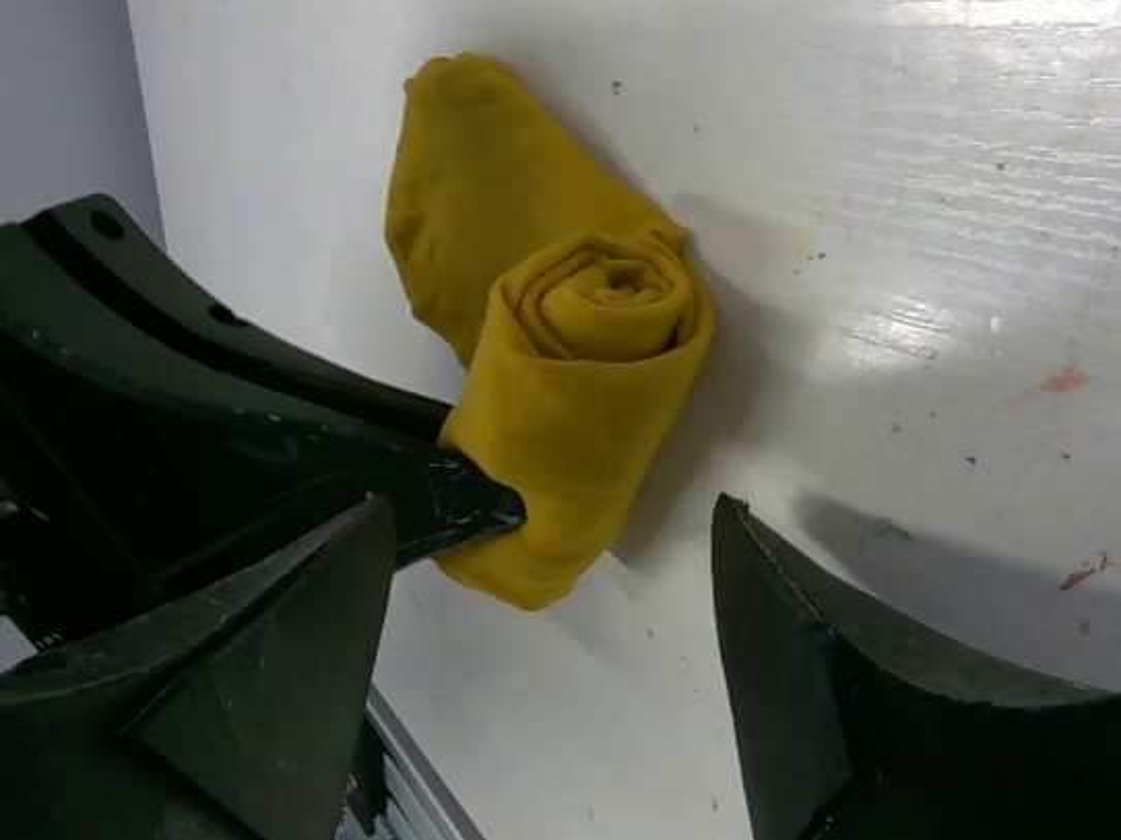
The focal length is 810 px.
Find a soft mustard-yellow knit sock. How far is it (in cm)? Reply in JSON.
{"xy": [546, 269], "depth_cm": 15.9}
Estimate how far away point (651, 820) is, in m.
0.218
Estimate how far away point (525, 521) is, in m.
0.176
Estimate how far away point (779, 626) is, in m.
0.095
